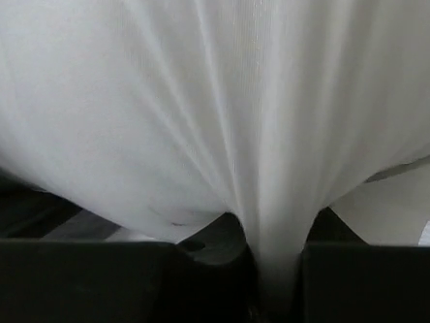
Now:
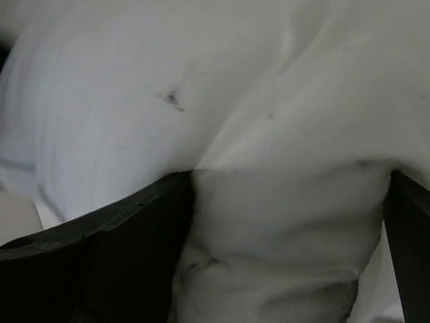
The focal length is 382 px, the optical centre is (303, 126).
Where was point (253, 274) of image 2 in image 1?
moved
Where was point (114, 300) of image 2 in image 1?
on the gripper
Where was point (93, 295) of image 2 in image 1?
on the gripper
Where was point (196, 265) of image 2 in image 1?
moved
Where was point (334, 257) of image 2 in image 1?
moved
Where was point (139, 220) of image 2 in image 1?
on the gripper
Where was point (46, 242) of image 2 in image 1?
on the gripper
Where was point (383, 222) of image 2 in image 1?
moved
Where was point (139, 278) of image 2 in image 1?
on the gripper
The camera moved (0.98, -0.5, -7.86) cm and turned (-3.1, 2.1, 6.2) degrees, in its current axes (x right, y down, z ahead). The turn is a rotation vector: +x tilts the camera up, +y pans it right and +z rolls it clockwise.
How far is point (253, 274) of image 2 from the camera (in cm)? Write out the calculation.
In image 1: it moved, so can't triangulate
Depth by eye ≈ 11.6 cm
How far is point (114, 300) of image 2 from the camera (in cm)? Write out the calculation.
In image 1: it moves with the camera, so can't triangulate
Depth by eye ≈ 8.6 cm
